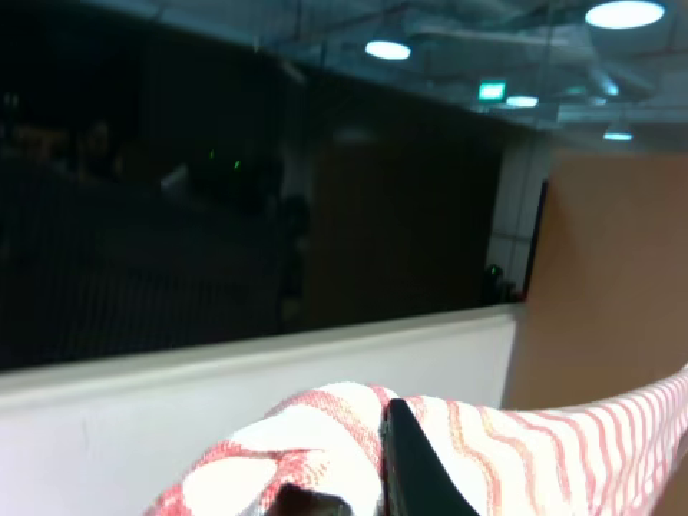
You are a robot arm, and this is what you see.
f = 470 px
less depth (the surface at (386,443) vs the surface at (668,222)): surface at (386,443)
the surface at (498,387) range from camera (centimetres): 113.2
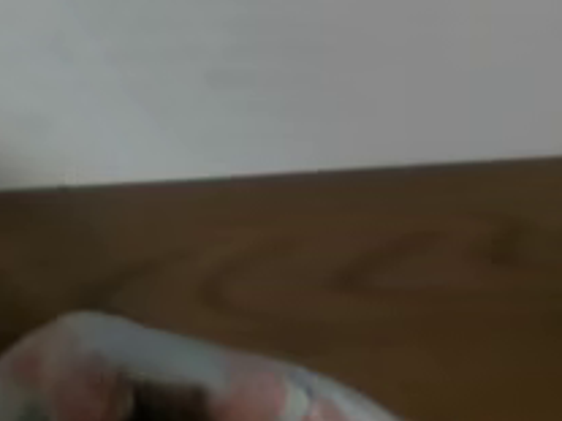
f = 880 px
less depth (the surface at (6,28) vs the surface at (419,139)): surface at (6,28)
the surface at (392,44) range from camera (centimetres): 68.2
